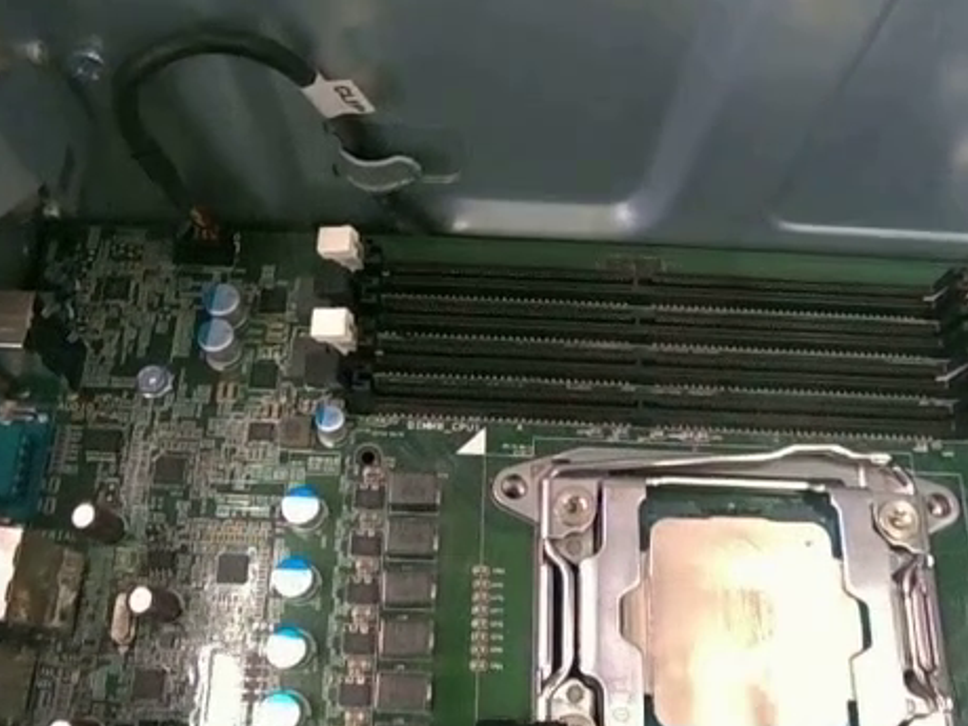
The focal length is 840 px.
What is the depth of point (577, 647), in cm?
16.7
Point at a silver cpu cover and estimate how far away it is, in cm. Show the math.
Location: (739, 649)
Endpoints: (537, 638), (938, 634)
Size in pixels = √((938 − 537)² + (638 − 634)²) = 401 px
True size ≈ 8.2 cm
Distance = focal length × true size ÷ size in pixels = 840 × 8.2 ÷ 401 = 17.2 cm
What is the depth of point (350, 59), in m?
0.155
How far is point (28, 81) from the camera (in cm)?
14.0
